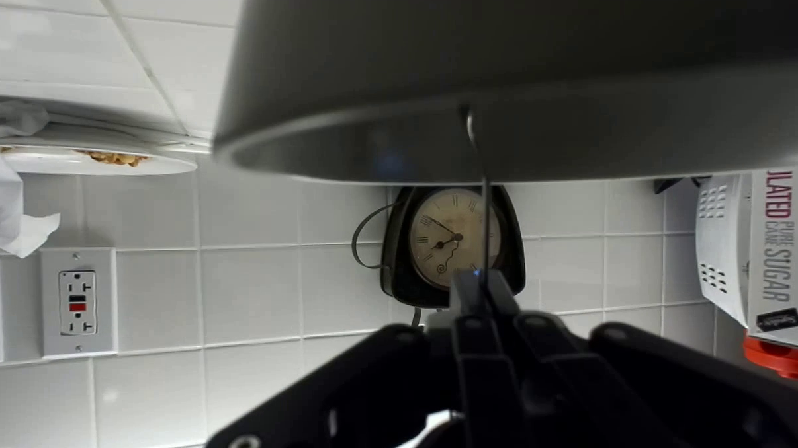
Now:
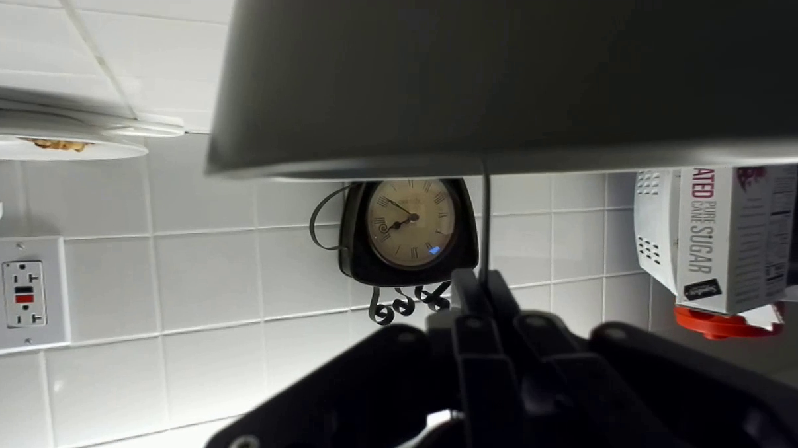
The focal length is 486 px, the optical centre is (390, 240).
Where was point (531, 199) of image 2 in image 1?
[582, 221]
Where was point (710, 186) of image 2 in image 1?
[786, 205]
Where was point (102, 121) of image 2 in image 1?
[155, 137]
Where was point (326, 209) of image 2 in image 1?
[369, 227]
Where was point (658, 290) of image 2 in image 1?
[723, 322]
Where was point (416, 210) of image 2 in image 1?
[460, 230]
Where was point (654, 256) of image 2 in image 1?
[720, 284]
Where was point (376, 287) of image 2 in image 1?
[418, 307]
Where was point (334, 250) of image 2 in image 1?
[376, 268]
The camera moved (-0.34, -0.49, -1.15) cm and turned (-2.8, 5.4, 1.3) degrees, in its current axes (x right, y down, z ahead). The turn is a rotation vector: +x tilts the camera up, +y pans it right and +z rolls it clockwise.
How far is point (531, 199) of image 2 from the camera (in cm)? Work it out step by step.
Same point in image 1: (582, 221)
Lens distortion: small
Corrected for the turn = (582, 221) rotated by (2.8, -5.4, -1.3) degrees = (531, 194)
Shift in y = 194 - 199 = -5 px, too small to triangulate
Depth ≈ 71.8 cm
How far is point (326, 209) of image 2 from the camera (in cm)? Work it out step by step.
Same point in image 1: (369, 227)
Lens distortion: small
Corrected for the turn = (369, 227) rotated by (2.8, -5.4, -1.3) degrees = (322, 204)
Shift in y = 204 - 209 = -5 px, too small to triangulate
Depth ≈ 60.3 cm
